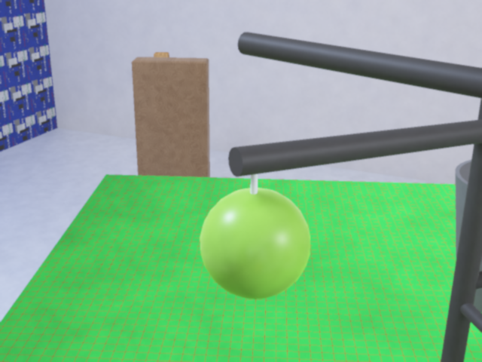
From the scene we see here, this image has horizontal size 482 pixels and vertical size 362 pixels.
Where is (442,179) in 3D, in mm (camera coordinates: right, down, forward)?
(1070, -6, 3295)

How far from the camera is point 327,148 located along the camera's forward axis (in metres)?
0.237

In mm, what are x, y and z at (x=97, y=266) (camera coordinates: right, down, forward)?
(-144, 86, 624)

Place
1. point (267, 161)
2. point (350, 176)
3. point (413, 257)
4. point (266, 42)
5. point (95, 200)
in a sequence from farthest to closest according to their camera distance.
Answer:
point (350, 176) → point (95, 200) → point (413, 257) → point (266, 42) → point (267, 161)

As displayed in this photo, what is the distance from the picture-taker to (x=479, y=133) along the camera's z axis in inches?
10.91

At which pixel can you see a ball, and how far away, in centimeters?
(254, 243), 22.0 centimeters

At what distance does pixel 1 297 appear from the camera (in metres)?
2.224

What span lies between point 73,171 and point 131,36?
2.980 ft

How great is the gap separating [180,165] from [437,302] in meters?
1.166

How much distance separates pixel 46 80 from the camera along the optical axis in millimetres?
3993

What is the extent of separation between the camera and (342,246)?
2.198 ft

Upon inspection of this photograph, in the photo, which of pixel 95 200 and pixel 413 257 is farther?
pixel 95 200

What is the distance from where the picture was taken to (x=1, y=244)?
2.601 metres

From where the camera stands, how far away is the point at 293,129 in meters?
3.522

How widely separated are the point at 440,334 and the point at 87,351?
0.292 m

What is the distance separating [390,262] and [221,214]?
44.5cm

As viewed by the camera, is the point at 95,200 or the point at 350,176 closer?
the point at 95,200

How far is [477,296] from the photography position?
0.458 meters
